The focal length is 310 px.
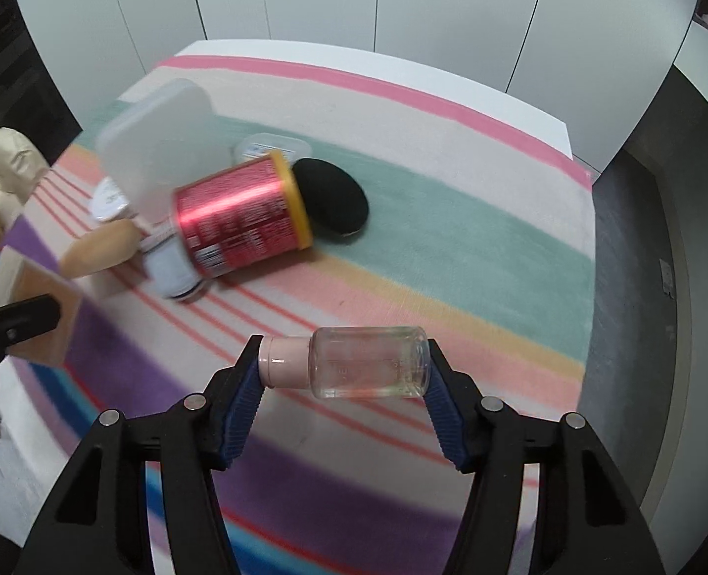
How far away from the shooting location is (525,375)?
15.3cm

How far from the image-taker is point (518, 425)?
0.066m

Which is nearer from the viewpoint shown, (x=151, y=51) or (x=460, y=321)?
(x=460, y=321)

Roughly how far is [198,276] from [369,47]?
1.059 m

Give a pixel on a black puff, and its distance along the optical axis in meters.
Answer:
[331,197], 0.165 meters

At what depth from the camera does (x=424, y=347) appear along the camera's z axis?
0.104m

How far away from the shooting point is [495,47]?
615 millimetres

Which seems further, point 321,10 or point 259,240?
point 321,10

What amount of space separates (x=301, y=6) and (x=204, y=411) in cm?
123.1

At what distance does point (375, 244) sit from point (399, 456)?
12.1 centimetres

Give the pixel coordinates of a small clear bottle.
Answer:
(367, 368)

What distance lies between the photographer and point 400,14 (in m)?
0.650

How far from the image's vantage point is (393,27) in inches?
27.74

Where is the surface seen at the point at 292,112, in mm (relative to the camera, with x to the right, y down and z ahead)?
(-52, -150, 228)

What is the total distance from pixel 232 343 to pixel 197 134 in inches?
5.14

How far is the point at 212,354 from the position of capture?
15.2 cm

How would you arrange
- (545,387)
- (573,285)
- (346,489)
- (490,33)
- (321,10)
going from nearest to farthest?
(346,489) → (545,387) → (573,285) → (490,33) → (321,10)

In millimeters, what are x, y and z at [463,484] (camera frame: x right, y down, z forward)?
(59, 106, 131)

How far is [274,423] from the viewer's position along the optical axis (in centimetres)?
14.1
